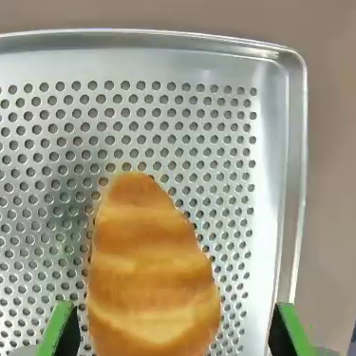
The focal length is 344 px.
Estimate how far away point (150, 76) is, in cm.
16.7
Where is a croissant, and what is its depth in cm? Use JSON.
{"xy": [152, 293], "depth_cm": 14.6}
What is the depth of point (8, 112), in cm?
15.2
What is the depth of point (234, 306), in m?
0.214
